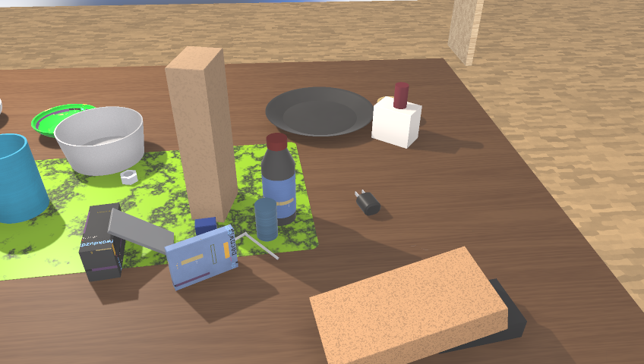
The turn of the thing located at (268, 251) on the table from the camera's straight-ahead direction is 45°.
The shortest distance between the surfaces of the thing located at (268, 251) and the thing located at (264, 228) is 6 mm.
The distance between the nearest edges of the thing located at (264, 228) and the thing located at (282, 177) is 7 mm.
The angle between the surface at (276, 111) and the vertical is 64°.
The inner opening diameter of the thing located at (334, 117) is 225 mm.
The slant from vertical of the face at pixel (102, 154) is 8°.
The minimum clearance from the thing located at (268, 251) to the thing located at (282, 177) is 41 mm.
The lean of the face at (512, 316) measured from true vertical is 90°.
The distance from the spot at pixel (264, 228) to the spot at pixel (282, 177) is 80 mm.
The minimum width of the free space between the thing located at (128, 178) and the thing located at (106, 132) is 21 mm.
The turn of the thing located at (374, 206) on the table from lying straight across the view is 67°.
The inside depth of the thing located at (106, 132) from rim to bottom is 59 mm.
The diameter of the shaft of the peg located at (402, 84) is 26 mm.
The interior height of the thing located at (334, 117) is 17 mm.
